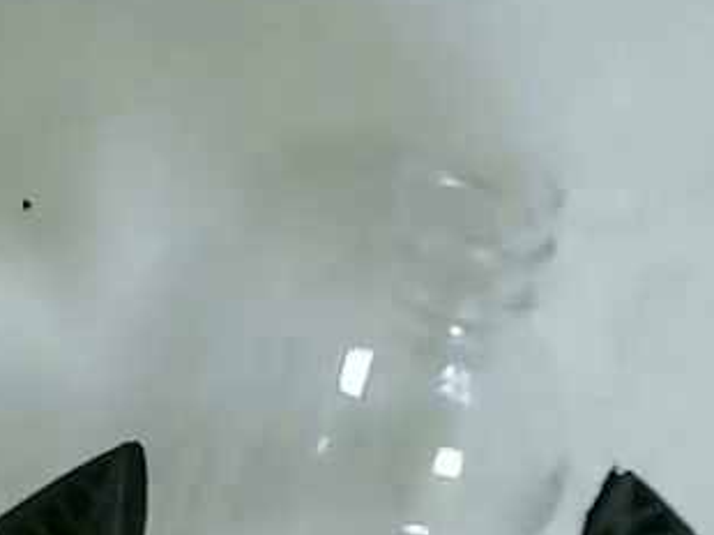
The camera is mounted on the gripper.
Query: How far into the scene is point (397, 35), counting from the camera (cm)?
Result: About 14.7 cm
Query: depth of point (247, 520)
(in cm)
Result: About 17.1 cm
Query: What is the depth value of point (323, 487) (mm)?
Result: About 168 mm
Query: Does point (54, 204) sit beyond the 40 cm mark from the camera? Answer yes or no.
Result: No
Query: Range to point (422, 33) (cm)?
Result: About 14.7 cm
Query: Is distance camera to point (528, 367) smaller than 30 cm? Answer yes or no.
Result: Yes
